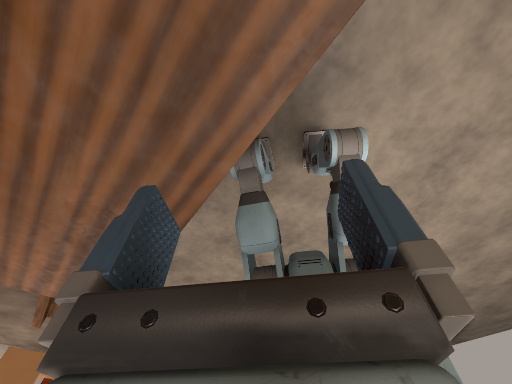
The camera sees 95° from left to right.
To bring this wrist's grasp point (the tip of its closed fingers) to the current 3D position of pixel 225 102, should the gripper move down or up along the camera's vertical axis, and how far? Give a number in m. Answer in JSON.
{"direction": "up", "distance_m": 0.128}

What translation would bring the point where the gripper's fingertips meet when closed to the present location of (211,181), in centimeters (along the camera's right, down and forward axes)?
(-7.6, -2.3, 28.5)

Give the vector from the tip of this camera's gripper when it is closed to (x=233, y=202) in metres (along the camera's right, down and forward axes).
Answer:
(-0.150, 0.067, 1.472)

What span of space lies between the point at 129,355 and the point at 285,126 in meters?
1.270

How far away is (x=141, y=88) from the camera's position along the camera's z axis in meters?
0.316

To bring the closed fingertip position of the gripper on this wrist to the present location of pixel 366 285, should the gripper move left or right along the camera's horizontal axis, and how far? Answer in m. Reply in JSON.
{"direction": "right", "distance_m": 0.030}

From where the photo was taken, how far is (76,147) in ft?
1.225

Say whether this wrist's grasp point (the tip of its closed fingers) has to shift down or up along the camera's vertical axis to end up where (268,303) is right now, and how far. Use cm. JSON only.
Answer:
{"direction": "down", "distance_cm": 2.4}

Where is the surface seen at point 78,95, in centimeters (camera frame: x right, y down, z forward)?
(-24.2, -13.1, 32.2)

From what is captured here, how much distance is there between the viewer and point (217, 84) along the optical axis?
31.3 cm

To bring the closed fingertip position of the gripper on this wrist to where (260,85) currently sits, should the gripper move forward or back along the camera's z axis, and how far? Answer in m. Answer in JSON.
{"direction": "forward", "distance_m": 0.182}

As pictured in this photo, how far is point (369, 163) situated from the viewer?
4.594 feet

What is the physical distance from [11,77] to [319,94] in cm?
109.4

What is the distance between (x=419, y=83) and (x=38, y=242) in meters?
1.517

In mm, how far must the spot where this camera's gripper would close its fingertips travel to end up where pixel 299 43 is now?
243

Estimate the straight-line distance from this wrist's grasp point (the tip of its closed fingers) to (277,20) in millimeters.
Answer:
243

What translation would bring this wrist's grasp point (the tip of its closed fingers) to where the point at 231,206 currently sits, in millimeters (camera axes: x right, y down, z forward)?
(-166, 95, 1497)

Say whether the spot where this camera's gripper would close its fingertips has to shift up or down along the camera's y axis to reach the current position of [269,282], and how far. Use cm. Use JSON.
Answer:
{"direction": "down", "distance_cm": 2.0}

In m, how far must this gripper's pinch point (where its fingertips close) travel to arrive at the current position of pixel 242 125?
0.242

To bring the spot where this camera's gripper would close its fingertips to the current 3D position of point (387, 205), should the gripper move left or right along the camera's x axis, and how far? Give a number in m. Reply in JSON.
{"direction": "right", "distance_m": 0.051}
